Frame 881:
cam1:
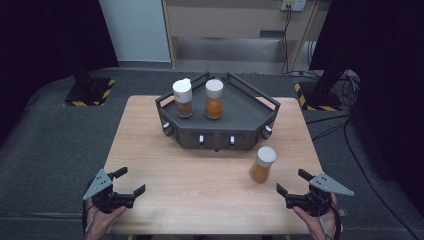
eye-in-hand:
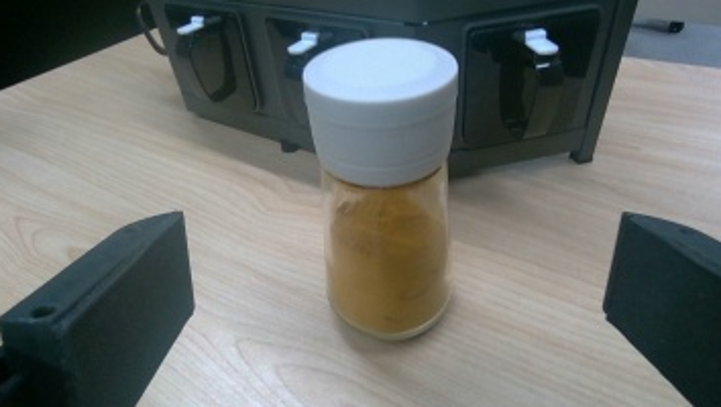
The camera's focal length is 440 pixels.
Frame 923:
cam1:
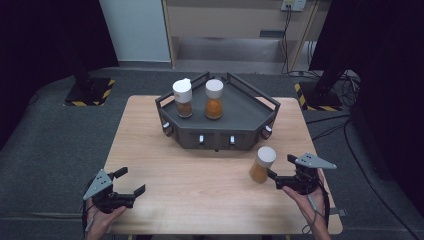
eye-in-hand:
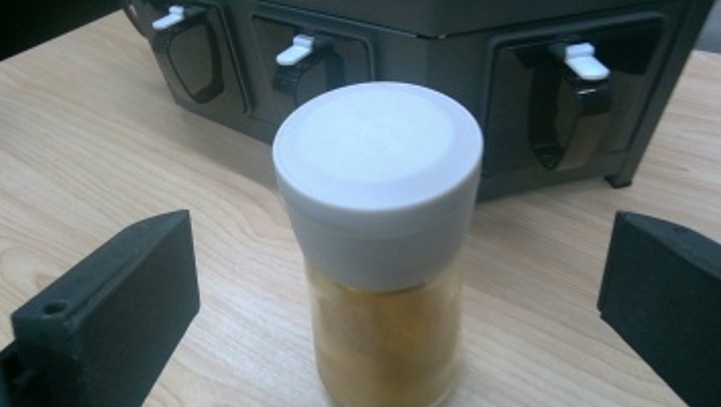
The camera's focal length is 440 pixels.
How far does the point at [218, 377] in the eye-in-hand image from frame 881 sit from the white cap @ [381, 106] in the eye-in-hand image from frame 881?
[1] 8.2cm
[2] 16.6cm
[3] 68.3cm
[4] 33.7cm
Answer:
2
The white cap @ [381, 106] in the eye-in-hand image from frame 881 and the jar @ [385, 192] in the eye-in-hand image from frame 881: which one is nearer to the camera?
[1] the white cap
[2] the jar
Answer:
1
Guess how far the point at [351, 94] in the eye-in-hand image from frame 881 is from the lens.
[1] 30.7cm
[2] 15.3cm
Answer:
2
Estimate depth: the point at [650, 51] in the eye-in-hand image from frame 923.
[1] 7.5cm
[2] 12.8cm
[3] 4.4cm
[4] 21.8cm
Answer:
4
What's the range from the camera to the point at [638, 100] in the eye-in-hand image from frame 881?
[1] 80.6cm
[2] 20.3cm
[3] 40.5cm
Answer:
3
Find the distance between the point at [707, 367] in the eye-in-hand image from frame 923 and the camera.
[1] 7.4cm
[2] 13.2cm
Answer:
1
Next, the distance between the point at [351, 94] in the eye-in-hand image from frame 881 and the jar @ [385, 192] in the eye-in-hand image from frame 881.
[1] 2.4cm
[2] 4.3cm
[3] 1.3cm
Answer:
2
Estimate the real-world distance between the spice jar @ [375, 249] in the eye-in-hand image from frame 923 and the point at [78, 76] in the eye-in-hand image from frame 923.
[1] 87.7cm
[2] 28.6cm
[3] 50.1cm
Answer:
3
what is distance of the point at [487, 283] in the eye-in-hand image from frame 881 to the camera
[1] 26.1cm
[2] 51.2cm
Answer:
1
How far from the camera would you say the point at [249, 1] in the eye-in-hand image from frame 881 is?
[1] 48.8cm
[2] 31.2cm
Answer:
2
